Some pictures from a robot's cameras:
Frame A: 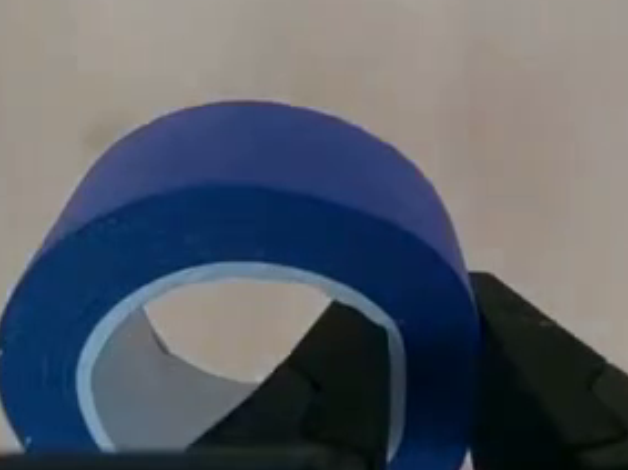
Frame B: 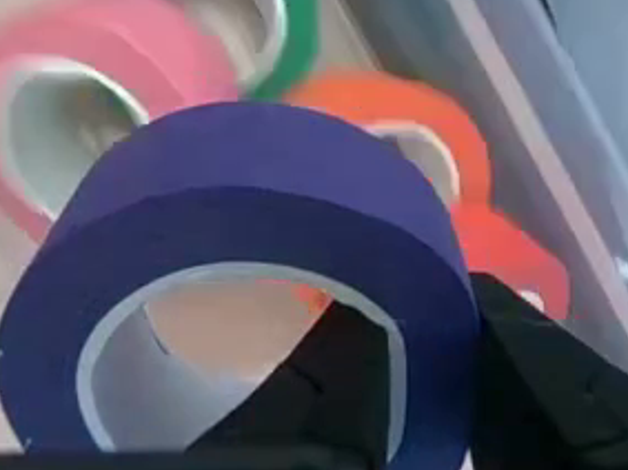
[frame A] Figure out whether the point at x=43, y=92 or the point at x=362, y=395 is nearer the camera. The point at x=362, y=395 is closer to the camera.
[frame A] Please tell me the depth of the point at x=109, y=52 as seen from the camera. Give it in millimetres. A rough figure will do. 188 mm.
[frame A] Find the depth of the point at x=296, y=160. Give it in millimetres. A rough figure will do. The point at x=296, y=160 sits about 85 mm away.
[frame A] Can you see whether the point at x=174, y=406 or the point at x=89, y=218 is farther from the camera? It's the point at x=174, y=406.
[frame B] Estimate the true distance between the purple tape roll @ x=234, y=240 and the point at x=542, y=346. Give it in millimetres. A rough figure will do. They're about 36 mm apart.
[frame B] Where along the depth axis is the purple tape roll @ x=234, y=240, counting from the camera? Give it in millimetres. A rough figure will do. Roughly 83 mm.
